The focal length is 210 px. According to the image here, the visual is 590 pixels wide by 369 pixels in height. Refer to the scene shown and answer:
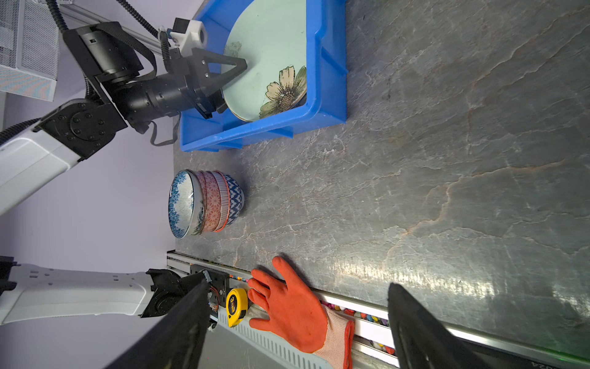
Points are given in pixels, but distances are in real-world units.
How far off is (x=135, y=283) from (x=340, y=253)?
391 millimetres

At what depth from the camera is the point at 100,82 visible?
280 mm

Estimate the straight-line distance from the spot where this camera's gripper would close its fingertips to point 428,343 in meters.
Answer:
0.051

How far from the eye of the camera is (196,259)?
609 mm

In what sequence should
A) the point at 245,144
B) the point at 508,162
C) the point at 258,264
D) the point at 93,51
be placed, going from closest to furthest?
the point at 508,162, the point at 93,51, the point at 258,264, the point at 245,144

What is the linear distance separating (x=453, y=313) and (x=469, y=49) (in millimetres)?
251

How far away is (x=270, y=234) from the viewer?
393 millimetres

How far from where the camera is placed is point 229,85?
0.365 m

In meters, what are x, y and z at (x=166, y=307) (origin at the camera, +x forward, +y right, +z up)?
(0.429, -0.275, -0.253)

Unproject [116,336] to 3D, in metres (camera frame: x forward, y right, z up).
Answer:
(0.636, -0.560, -0.458)

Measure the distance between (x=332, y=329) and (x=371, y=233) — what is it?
144 mm

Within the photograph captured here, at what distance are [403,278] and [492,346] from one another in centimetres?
8.4

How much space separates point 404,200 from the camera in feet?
0.794

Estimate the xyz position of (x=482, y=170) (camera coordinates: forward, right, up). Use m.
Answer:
(0.199, 0.177, 0.007)

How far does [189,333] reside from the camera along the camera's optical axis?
86 mm

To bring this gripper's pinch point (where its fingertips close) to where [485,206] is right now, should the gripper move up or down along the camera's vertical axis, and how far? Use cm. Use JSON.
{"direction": "up", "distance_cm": 2.4}

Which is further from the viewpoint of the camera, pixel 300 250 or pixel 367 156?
pixel 300 250

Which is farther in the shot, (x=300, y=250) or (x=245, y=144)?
(x=245, y=144)

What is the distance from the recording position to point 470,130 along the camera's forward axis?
20.6cm

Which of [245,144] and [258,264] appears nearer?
[258,264]

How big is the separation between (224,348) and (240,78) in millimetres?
562

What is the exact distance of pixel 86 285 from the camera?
0.337 metres

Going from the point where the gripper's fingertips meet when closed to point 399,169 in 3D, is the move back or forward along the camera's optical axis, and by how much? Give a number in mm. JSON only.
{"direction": "forward", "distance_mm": 152}

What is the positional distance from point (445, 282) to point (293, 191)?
0.230 metres

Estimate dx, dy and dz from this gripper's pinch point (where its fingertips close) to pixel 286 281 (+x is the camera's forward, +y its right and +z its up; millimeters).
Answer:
(245, -18, -109)

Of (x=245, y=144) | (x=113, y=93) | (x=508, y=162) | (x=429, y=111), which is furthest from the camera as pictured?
(x=245, y=144)

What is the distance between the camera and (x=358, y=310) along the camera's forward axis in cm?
27.8
